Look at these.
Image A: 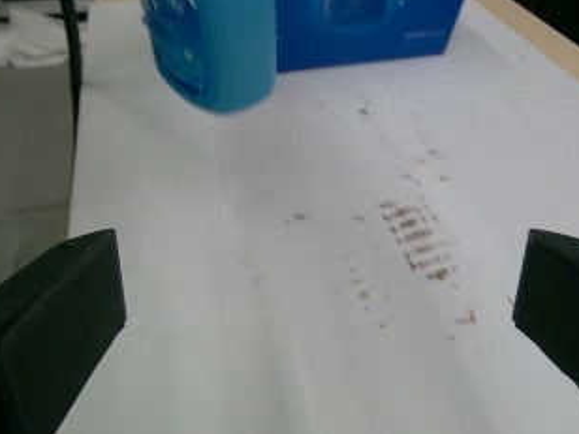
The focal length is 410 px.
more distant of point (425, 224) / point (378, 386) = Point (425, 224)
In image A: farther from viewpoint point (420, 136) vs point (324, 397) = Point (420, 136)
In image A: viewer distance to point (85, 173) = 321mm
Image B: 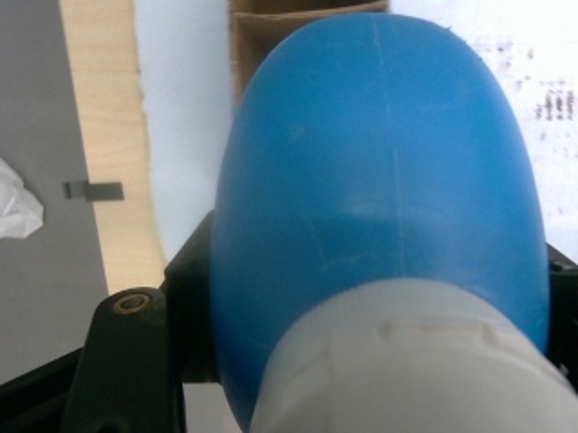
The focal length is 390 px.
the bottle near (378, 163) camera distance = 73mm
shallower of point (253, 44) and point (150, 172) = Point (253, 44)
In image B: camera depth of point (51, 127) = 1180mm
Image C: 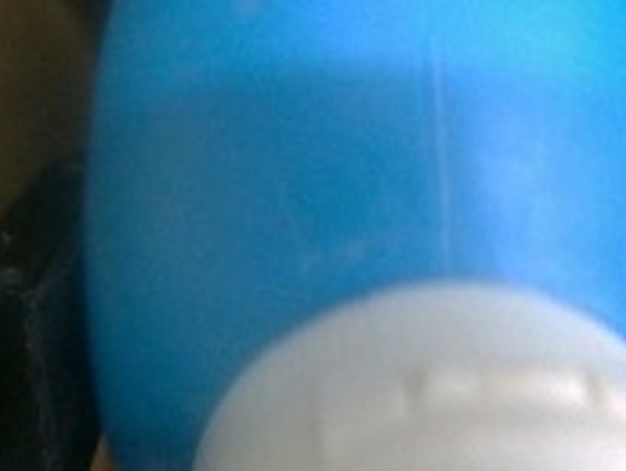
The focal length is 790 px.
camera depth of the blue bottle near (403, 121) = 67mm
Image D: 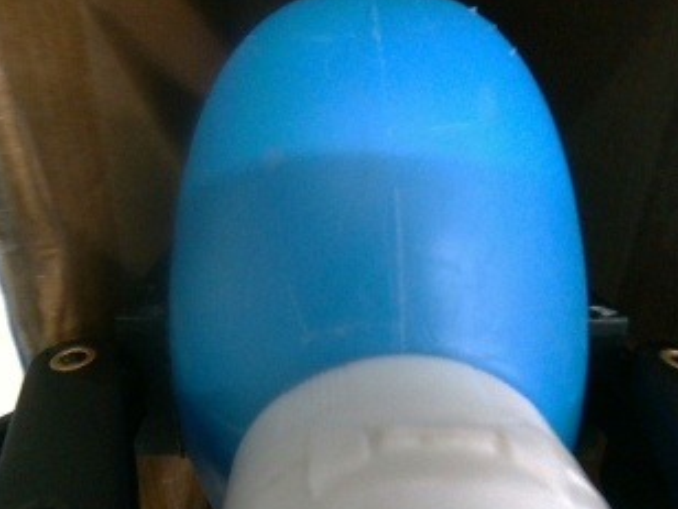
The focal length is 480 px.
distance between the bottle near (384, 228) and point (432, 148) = 13mm
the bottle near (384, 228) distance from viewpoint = 65mm
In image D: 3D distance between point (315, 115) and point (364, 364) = 35mm
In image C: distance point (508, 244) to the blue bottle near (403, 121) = 14mm
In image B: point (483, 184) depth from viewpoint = 74mm
